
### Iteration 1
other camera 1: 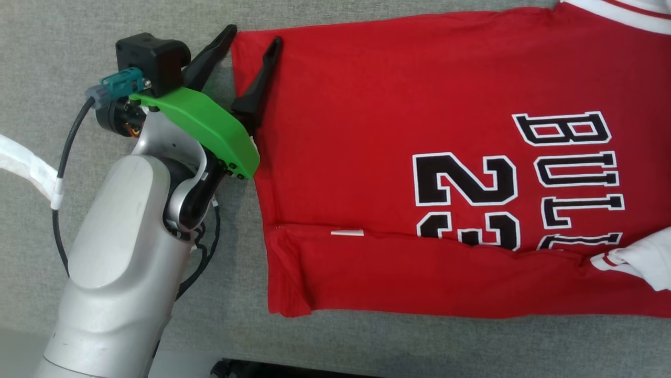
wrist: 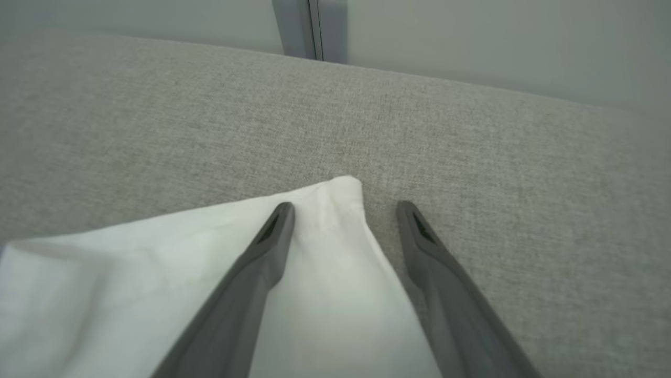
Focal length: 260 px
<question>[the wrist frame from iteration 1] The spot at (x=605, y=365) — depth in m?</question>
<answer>0.081</answer>
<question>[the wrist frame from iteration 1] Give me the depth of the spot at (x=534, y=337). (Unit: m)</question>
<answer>0.086</answer>

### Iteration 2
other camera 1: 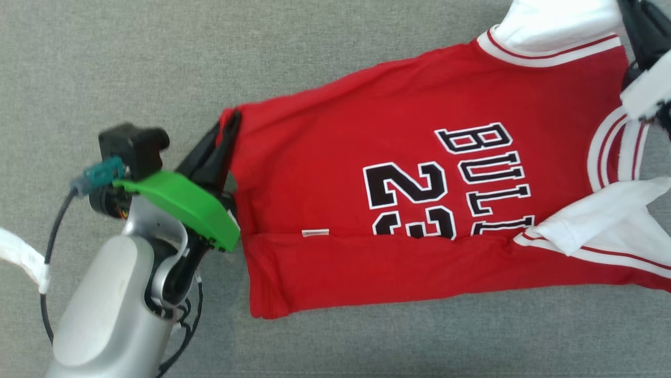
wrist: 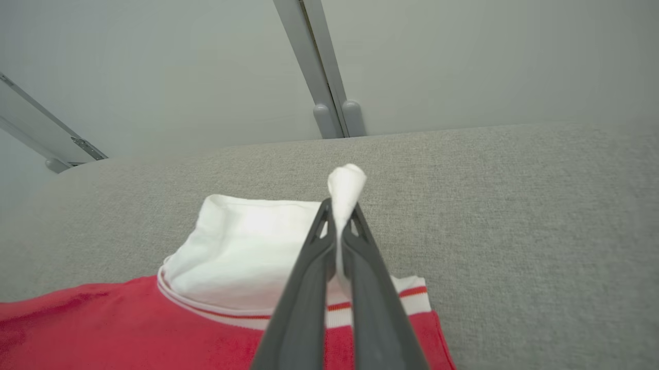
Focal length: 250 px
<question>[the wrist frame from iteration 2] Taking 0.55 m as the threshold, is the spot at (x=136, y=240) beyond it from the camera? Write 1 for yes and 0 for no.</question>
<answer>0</answer>
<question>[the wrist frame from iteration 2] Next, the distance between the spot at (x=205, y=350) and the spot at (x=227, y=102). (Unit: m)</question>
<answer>0.569</answer>
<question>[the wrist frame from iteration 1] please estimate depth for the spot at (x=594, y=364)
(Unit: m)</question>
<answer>0.082</answer>
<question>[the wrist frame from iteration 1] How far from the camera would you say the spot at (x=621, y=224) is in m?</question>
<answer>0.101</answer>
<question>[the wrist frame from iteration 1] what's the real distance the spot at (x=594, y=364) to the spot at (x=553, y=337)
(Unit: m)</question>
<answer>0.016</answer>
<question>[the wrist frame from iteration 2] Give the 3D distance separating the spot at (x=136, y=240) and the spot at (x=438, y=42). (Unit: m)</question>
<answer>0.496</answer>
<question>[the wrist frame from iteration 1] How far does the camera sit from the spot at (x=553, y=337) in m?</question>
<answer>0.085</answer>
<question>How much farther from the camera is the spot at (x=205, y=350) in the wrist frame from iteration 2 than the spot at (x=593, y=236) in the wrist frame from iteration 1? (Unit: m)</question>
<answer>0.053</answer>
